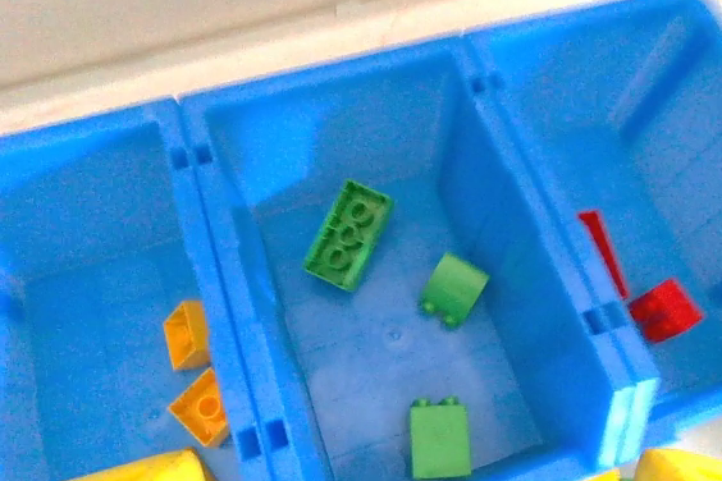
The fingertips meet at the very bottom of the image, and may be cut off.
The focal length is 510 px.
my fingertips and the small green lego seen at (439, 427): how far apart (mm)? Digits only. 187
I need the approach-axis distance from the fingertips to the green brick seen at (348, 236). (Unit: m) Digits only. 0.237
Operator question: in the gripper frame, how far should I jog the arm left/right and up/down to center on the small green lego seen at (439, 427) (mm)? right by 13, then down by 116
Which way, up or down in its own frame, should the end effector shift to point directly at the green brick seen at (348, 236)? down
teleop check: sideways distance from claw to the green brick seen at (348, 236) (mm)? left by 43
